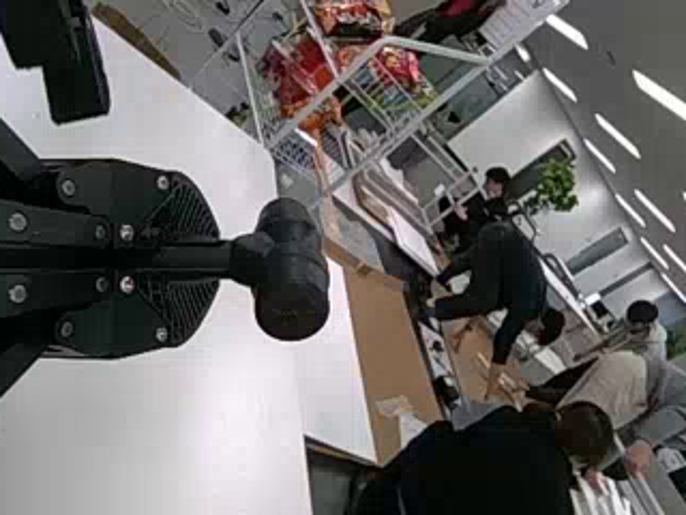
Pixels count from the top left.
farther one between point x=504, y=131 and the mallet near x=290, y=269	point x=504, y=131
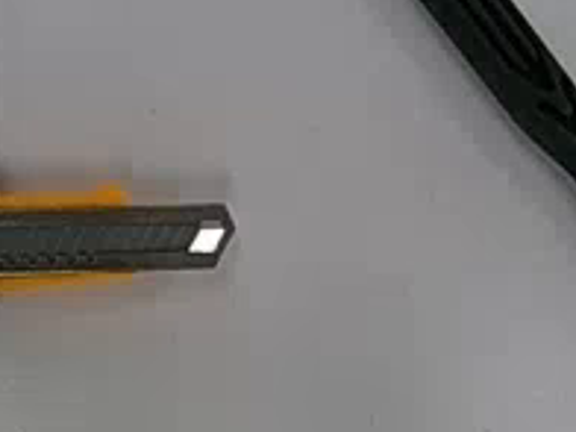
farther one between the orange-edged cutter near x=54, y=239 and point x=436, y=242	point x=436, y=242
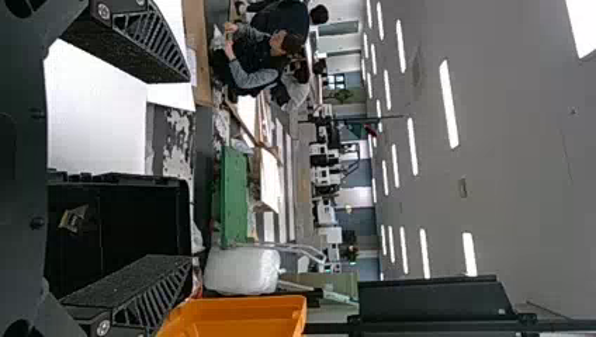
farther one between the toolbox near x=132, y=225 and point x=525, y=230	point x=525, y=230
